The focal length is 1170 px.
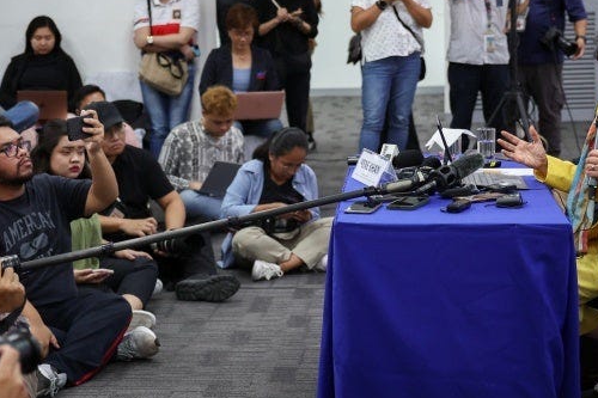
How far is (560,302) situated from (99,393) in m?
1.78

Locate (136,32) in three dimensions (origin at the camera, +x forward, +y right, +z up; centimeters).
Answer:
(801, -111, 114)

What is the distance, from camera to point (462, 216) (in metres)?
2.96

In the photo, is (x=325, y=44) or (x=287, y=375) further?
(x=325, y=44)

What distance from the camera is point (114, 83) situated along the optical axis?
8.32 meters

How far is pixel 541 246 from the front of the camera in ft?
9.42

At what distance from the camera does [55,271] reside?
4.16 meters

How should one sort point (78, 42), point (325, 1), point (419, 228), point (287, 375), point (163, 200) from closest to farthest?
point (419, 228), point (287, 375), point (163, 200), point (78, 42), point (325, 1)

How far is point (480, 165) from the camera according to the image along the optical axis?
3.31 meters

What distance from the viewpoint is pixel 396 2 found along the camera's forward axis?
23.0ft

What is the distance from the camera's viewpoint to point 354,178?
3.40 m

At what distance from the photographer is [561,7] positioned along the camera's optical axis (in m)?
7.56

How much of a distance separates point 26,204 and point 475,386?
1.72 m

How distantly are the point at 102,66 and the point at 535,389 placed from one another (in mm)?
6026

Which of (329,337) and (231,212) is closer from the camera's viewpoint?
(329,337)

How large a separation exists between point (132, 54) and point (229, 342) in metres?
4.19

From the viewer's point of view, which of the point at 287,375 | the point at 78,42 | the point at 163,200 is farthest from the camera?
the point at 78,42

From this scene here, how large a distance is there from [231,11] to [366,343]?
4.69 meters

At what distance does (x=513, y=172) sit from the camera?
370 centimetres

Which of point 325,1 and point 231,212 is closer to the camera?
point 231,212

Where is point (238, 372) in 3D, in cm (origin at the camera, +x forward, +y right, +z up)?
(422, -22, -62)

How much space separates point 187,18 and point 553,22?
2462 mm

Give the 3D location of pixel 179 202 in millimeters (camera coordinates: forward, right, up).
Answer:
(5433, -550, -16)
